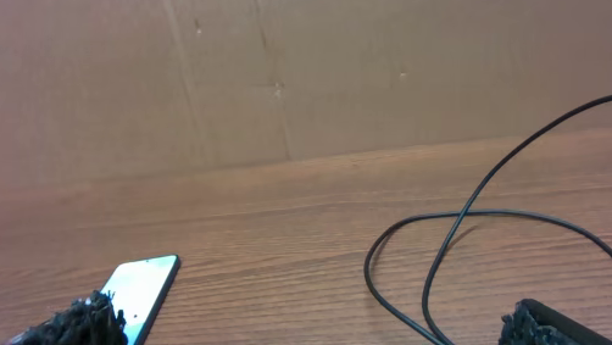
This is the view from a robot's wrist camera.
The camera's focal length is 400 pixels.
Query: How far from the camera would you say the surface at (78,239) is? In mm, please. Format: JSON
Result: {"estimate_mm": 553}
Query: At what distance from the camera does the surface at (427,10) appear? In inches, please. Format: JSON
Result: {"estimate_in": 20.9}
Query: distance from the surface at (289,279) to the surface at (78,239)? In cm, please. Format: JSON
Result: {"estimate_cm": 33.9}
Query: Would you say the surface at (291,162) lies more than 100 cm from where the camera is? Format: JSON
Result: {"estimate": false}
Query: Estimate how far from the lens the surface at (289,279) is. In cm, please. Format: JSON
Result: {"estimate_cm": 38.9}
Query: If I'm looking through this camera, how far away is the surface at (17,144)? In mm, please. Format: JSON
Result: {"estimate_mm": 747}
